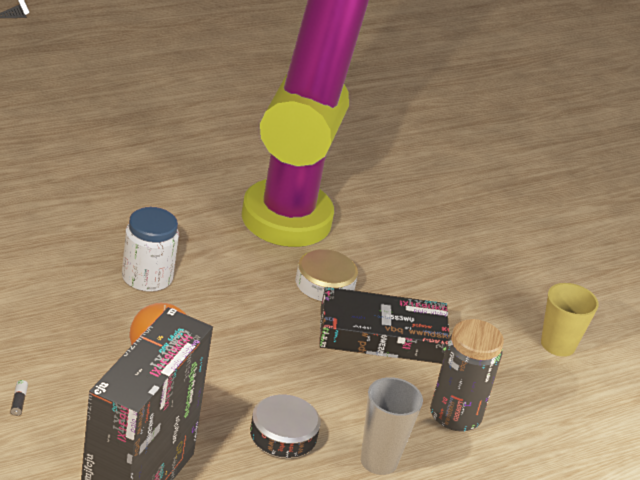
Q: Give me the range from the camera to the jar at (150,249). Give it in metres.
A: 2.04
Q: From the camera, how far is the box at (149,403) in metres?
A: 1.63
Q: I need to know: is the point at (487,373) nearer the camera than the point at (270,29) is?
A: yep
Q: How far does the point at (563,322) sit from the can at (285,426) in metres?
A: 0.44
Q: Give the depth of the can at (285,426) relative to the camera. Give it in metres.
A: 1.87
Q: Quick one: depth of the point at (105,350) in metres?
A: 1.98
